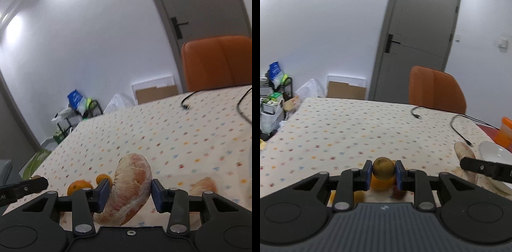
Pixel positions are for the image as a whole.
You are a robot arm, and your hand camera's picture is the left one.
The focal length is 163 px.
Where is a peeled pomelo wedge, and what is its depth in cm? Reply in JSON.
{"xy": [129, 191], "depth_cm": 11.6}
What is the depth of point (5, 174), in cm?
115.9
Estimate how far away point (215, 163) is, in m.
0.21
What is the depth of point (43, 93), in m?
1.99
